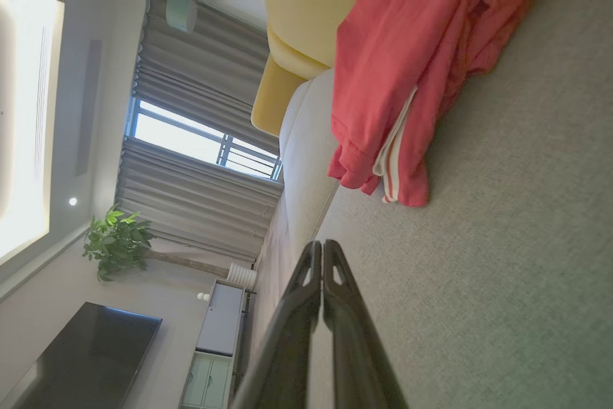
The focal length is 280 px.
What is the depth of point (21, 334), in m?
2.19
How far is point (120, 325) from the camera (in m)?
2.54
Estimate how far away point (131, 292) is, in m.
2.99
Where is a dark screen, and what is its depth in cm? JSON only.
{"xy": [91, 358], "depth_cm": 218.0}
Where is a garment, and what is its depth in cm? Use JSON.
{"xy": [393, 96], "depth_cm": 18.8}
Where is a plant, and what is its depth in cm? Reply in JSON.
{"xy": [118, 241], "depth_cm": 295.6}
